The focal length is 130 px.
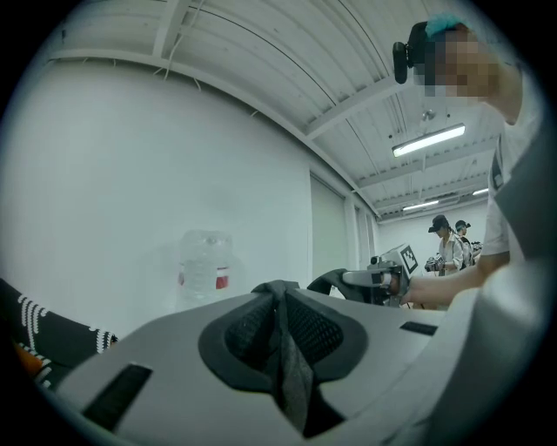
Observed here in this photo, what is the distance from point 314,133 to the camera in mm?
1460

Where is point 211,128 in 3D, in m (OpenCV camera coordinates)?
(-0.558, -0.795, 0.925)

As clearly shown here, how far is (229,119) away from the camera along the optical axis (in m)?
1.05

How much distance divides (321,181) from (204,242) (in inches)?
86.67

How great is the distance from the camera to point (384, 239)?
428.2 centimetres

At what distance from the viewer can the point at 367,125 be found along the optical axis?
1.36m

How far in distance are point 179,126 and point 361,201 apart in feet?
13.22

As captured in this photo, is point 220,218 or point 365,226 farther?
point 365,226

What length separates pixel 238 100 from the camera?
1165 mm

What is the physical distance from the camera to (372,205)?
3648 millimetres

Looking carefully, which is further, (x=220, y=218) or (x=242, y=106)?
(x=242, y=106)

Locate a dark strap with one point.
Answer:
(285, 348)

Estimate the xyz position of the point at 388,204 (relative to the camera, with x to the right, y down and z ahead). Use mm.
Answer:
(3514, -517, 3384)

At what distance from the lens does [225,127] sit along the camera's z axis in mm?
1015

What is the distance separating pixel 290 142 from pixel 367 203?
3.01m

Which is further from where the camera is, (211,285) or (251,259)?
(251,259)

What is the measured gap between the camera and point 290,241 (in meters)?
1.24

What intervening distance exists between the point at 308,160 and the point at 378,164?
4.964ft
